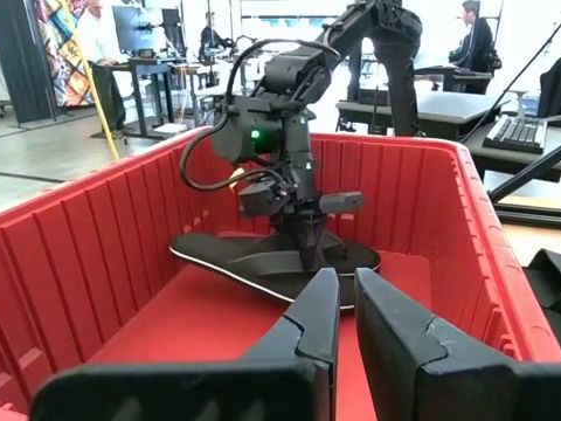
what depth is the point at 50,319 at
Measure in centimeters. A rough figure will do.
roughly 40 centimeters

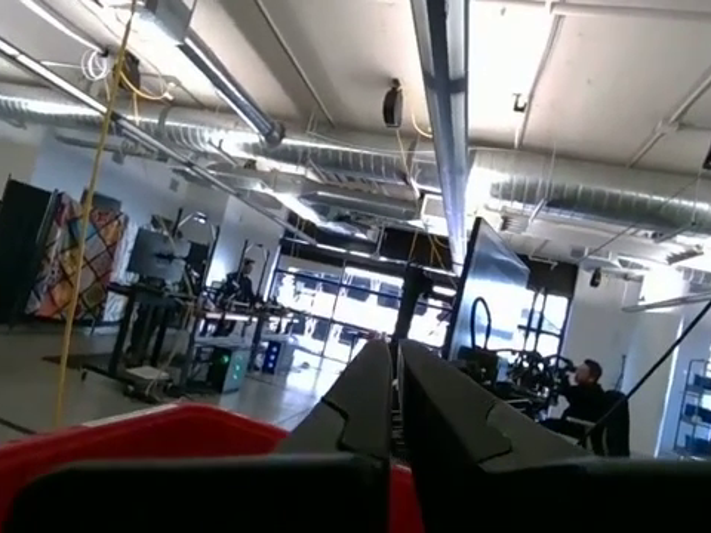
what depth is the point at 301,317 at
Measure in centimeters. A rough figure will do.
roughly 506 centimeters

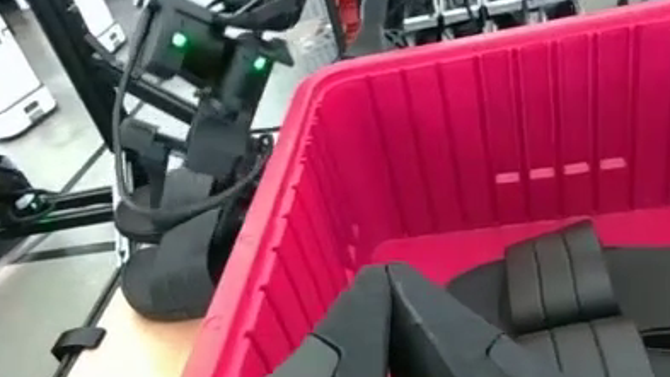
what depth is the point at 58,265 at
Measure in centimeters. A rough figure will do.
roughly 238 centimeters

